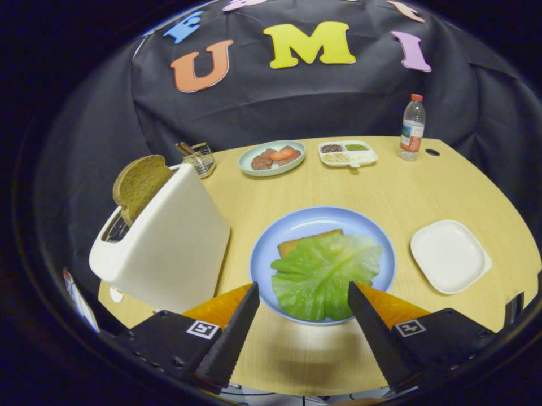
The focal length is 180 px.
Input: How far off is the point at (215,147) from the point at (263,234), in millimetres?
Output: 704 mm
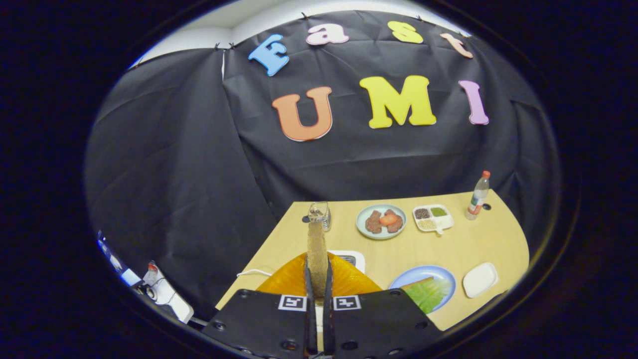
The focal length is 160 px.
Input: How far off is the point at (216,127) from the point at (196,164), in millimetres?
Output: 249 mm
